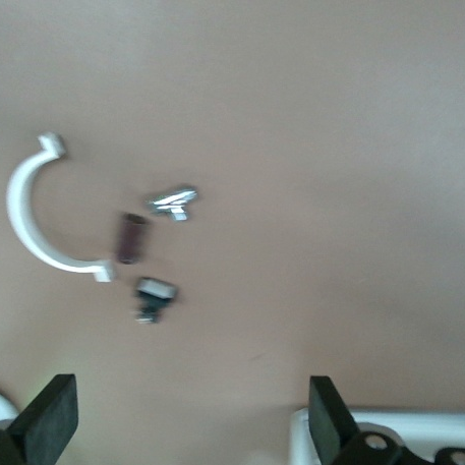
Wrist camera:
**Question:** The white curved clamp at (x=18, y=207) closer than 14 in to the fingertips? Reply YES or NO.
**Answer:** NO

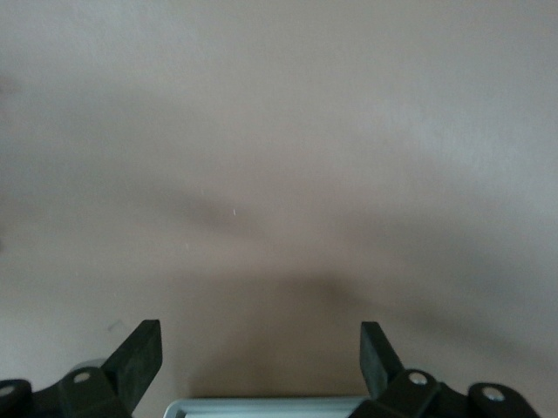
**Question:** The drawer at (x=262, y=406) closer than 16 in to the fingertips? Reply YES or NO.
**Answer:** YES

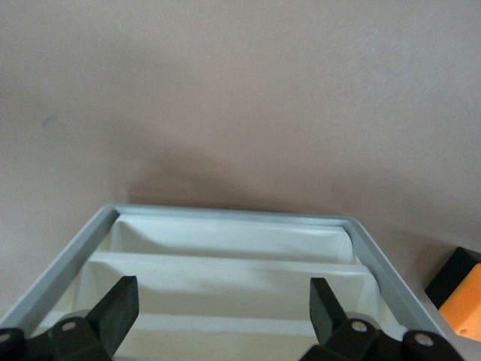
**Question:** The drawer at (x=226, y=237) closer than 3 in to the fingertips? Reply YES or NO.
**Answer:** NO

